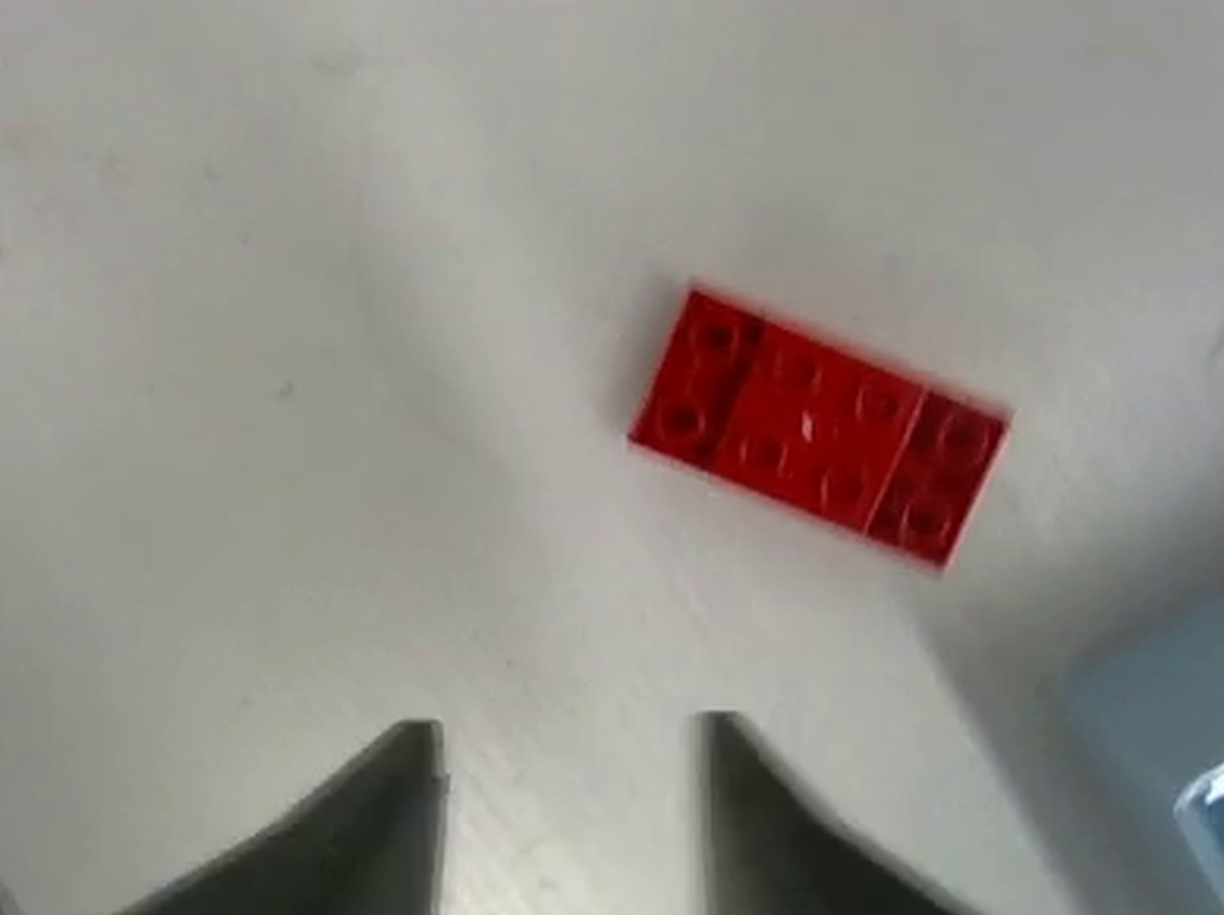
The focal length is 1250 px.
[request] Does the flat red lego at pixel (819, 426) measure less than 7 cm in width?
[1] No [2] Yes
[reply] [2] Yes
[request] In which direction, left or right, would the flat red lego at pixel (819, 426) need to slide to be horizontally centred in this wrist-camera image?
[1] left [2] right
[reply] [1] left
